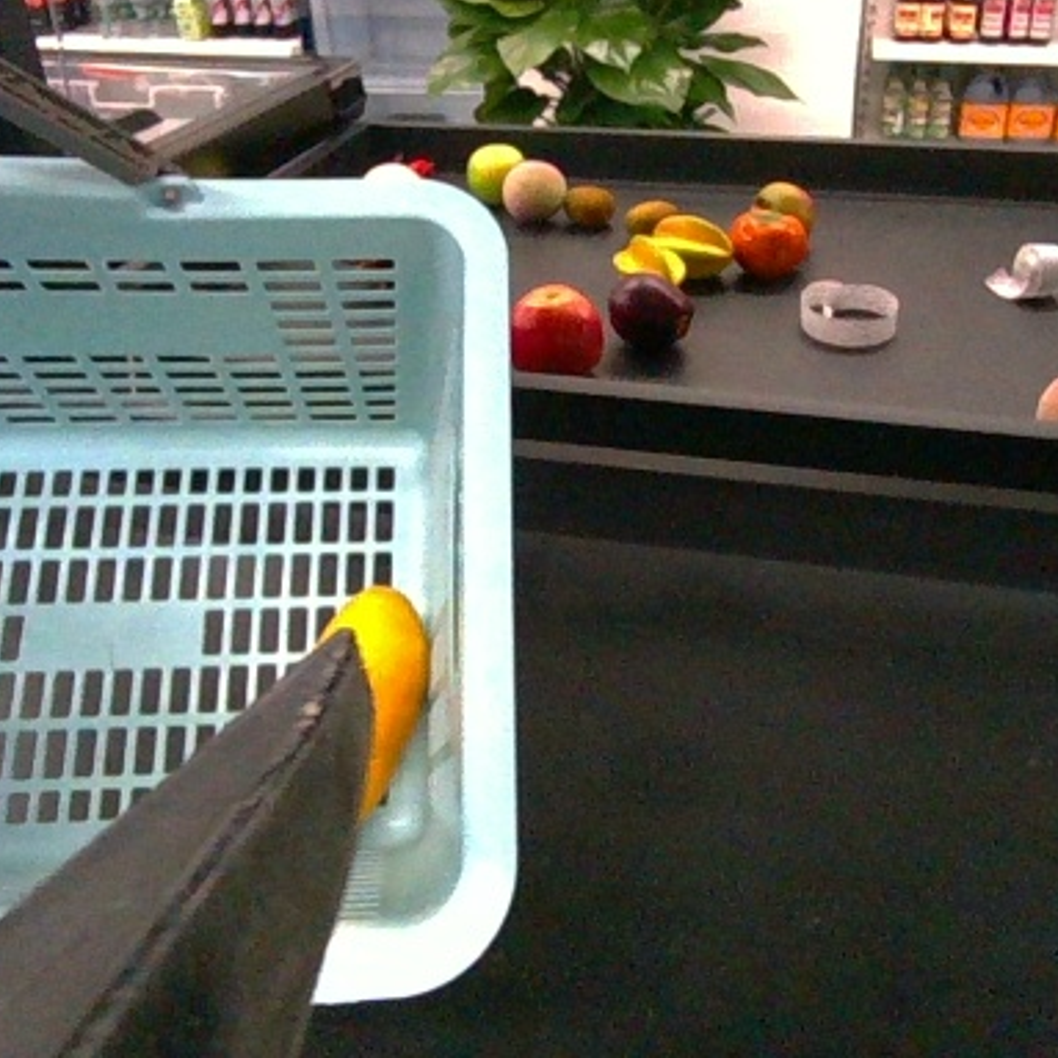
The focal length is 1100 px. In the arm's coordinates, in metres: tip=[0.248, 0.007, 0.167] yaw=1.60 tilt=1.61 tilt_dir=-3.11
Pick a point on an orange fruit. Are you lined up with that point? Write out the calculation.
Orange fruit: pixel (385, 622)
Where the gripper would land if it went straight down: below the picture
Error right in the picture ≈ -0.129 m
Error up in the picture ≈ 0.335 m
Picture right, in the arm's axes = (cos(yaw), sin(yaw)) = (cos(1.60), sin(1.60)) = (-0.029, 1.000)
Picture up, in the arm's axes = (-sin(yaw), cos(yaw)) = (-1.000, -0.029)
Move = error right × picture right + error up × picture up = -0.129 × (-0.029, 1.000) + 0.335 × (-1.000, -0.029) = (-0.331, -0.139) m
New position = tip + move = (0.248, 0.007) + (-0.331, -0.139) = (-0.083, -0.132) m
Distance to move = √((-0.331)² + (-0.139)²) = 0.359 m
Lined up (within 0.02 m)? 0.359 ≥ 0.02, so no
